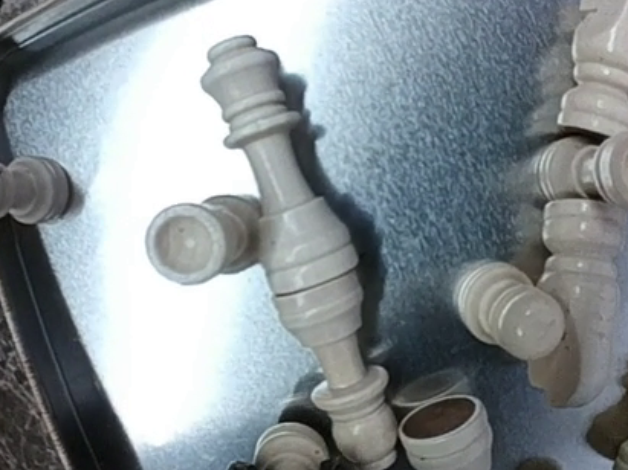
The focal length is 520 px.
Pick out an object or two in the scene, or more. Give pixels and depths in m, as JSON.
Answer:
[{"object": "shallow grey metal tray", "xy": [422, 19], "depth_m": 0.102}]

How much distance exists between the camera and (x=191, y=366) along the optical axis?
11.1 cm

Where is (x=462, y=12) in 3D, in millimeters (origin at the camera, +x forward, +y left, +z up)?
(101, -32, 47)

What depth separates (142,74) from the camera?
108mm

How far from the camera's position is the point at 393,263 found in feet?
0.348

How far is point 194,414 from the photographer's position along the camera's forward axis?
112mm

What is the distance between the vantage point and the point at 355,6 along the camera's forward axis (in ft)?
0.338

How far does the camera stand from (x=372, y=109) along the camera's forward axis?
0.342ft

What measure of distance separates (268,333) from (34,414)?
2.68 inches

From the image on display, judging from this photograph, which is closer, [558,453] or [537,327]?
[537,327]

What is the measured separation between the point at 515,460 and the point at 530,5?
101 millimetres

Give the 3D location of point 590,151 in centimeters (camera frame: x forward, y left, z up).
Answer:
(8.8, -5.2, 1.5)

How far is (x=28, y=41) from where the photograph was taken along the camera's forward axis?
104mm

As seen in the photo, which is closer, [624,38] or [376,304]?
[624,38]

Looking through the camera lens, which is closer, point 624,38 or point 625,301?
point 624,38

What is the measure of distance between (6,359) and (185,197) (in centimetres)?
6.6

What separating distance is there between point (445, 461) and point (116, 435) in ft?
0.249

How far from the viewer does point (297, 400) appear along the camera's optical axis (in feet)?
0.359
